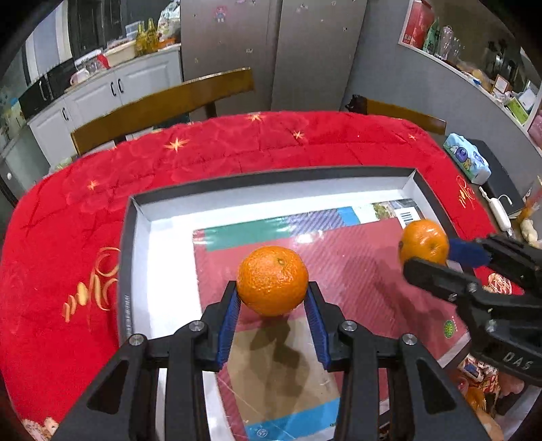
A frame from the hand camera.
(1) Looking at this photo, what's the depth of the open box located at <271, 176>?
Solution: The depth is 17.6 cm.
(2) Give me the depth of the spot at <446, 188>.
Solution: I'd estimate 26.1 cm.
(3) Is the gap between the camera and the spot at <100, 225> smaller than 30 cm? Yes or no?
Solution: Yes
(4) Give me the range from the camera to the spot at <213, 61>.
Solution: About 68.2 cm from the camera.
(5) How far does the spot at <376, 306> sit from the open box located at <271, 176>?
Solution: Roughly 14.4 cm in a straight line.
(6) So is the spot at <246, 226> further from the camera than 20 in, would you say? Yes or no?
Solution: No
